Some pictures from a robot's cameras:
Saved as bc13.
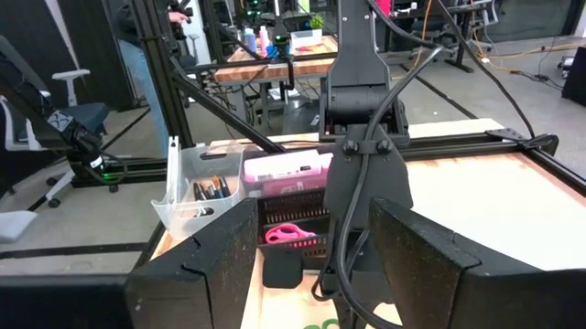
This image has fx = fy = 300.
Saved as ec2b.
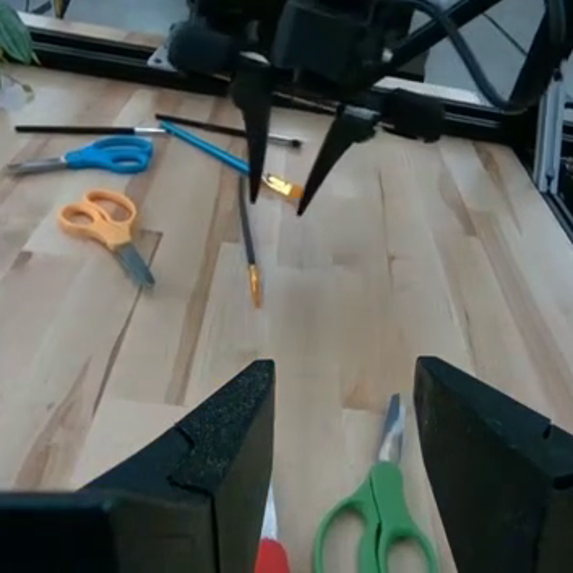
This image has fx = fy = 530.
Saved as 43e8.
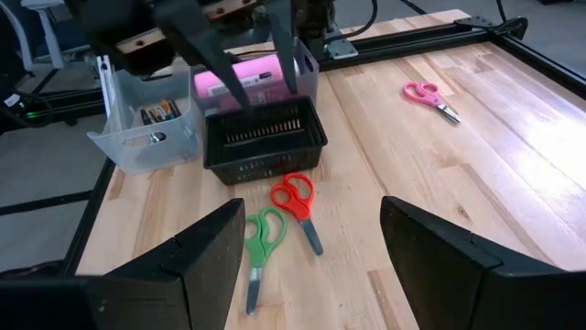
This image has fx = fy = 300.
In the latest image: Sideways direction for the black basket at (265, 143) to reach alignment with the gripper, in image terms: right.
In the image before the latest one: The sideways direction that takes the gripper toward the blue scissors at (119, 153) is left.
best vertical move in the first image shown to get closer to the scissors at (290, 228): down
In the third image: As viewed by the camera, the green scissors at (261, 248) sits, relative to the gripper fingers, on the left.
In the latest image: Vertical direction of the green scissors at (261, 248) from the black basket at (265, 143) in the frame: down
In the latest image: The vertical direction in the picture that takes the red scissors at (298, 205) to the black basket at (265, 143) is up.
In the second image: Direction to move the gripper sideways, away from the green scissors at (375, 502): left.
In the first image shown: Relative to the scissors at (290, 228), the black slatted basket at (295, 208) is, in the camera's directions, 1.1 cm right, 2.8 cm up and 2.9 cm forward.
